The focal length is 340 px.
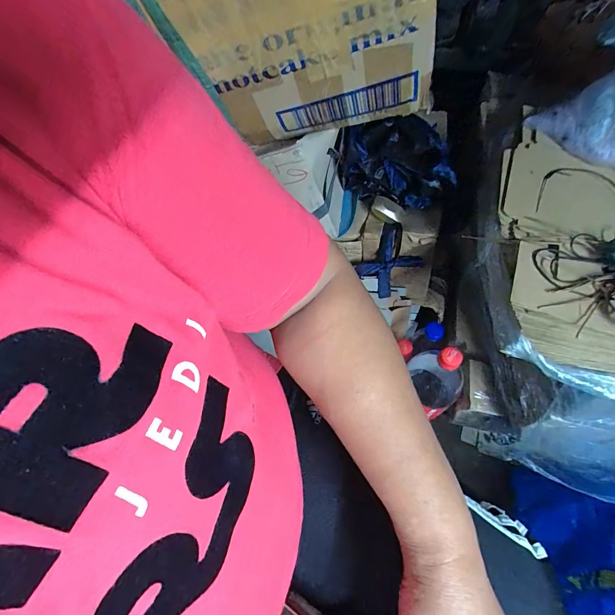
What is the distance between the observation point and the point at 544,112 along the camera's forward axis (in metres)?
0.45

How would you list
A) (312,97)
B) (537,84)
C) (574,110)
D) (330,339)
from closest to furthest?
(330,339), (312,97), (574,110), (537,84)

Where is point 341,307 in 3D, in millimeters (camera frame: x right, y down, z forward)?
(24, 0, 238)

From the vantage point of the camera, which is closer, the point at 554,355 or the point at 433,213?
the point at 554,355

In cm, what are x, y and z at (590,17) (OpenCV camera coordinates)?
(40.5, -41.6, 48.5)

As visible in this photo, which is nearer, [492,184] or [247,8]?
[247,8]

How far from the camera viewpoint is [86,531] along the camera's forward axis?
109 millimetres

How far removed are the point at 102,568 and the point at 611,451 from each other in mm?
571

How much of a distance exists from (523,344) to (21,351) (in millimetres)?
386

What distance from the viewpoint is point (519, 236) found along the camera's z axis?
37.3 cm

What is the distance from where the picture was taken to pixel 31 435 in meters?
0.11

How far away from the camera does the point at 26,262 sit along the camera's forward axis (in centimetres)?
10.4

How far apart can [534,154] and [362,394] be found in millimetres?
415

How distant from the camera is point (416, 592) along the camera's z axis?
20.0cm

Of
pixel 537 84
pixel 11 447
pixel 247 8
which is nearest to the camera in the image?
pixel 11 447

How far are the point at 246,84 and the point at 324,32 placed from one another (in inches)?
3.84

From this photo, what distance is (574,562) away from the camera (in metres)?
0.45

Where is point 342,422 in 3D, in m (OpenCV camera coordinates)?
(0.024, 0.080, 0.236)

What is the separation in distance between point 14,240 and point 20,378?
0.04m

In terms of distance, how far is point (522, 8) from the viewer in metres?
0.62

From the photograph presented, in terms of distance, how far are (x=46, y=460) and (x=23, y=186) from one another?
86 mm

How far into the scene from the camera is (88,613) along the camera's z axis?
0.11 metres

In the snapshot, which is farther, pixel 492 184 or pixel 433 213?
pixel 433 213
